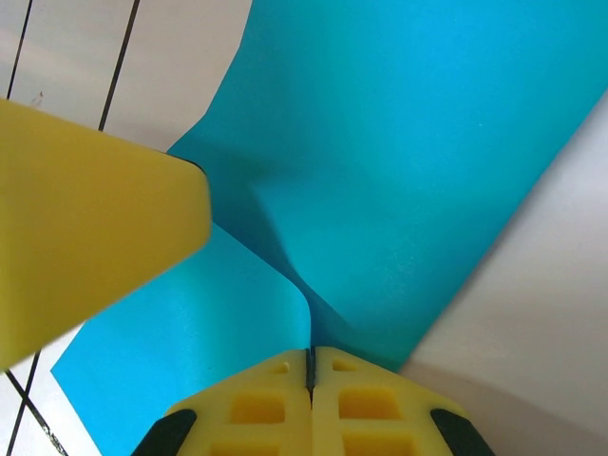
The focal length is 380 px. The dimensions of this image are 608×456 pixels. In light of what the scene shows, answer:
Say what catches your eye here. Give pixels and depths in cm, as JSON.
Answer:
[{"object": "sheet", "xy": [427, 142], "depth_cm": 8.5}]

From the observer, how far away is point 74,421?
0.15 meters

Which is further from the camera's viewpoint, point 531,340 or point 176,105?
point 176,105

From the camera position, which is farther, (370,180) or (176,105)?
(176,105)

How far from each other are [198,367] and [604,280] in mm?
105

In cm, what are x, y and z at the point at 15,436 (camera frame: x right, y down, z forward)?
(-13.7, 9.7, 17.7)

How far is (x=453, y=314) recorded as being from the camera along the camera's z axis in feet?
0.26

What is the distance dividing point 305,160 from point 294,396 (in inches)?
2.36

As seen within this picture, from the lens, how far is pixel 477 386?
77mm

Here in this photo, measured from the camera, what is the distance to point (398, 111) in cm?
8.9

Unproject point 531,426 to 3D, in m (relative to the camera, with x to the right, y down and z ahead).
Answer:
(0.044, 0.038, 0.072)

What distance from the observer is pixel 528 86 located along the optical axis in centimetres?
7.5

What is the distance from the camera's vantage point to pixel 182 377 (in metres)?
0.12

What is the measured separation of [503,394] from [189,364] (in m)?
0.09

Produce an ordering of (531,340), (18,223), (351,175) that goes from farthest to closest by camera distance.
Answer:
(351,175)
(531,340)
(18,223)

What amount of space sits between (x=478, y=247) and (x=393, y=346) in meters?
0.03

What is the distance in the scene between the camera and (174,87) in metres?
0.13

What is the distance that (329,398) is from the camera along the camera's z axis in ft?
0.22
